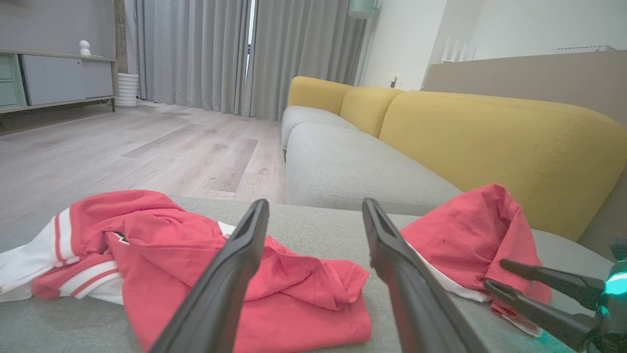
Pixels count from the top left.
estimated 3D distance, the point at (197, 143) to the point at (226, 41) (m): 2.0
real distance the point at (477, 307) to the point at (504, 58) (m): 1.4
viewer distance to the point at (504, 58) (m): 1.1
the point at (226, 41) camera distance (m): 3.0
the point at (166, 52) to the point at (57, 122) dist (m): 1.8
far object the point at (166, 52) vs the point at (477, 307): point at (166, 52)
